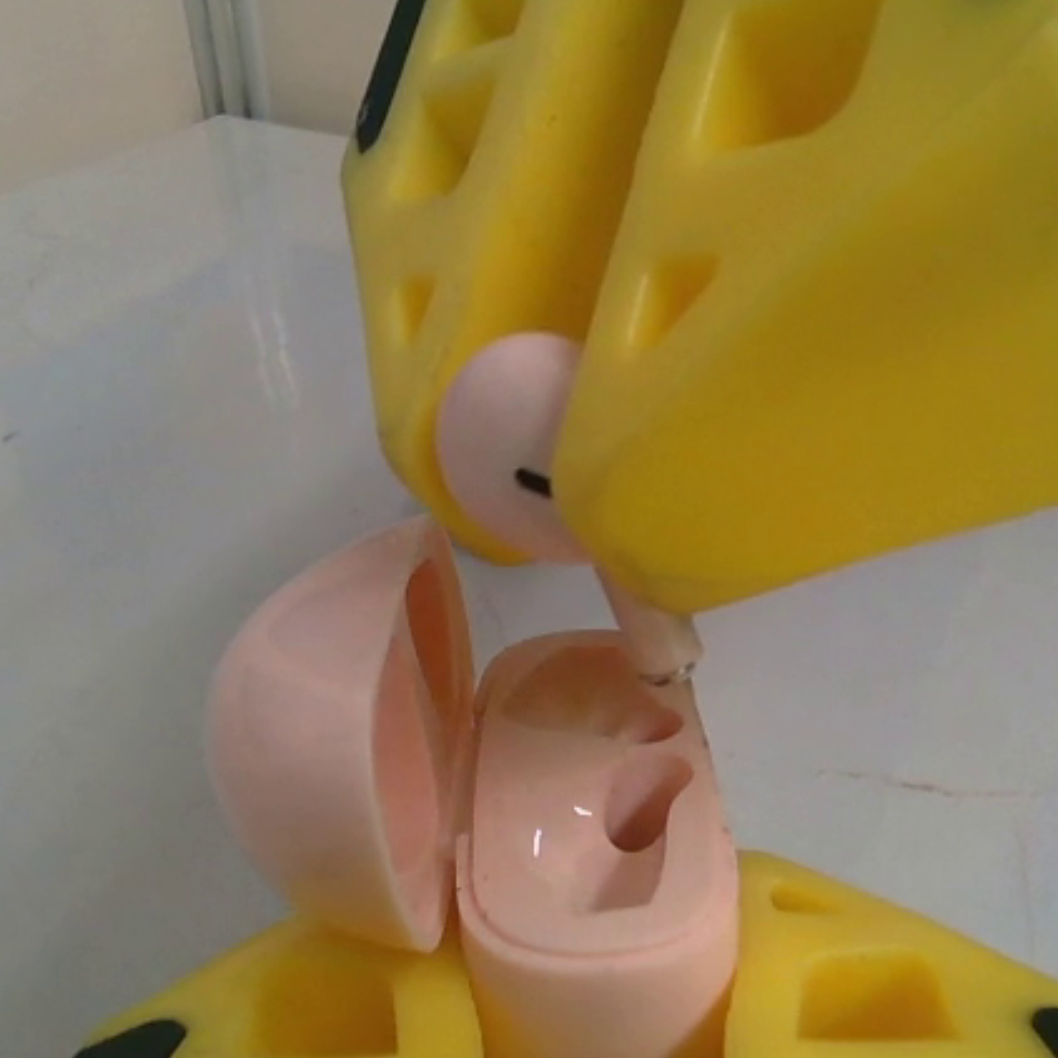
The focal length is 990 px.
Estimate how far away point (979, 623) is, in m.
0.327
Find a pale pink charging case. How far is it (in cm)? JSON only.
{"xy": [359, 760], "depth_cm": 6.1}
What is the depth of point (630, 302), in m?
0.057
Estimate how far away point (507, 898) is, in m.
0.067
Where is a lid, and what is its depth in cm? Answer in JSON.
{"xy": [344, 685], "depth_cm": 6.5}
